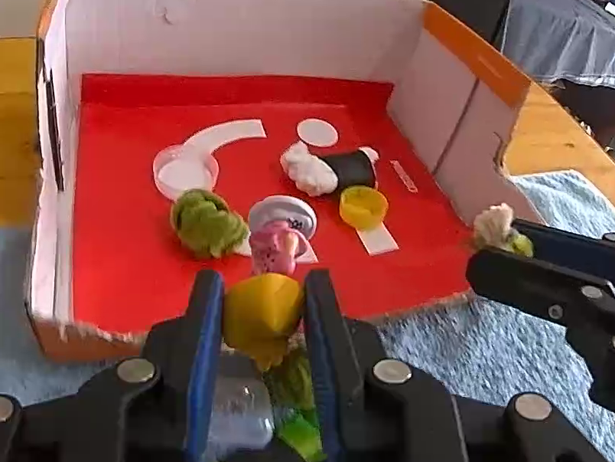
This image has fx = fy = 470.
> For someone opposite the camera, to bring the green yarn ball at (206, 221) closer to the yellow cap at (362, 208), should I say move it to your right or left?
left
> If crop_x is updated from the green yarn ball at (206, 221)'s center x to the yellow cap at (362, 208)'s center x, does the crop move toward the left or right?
right
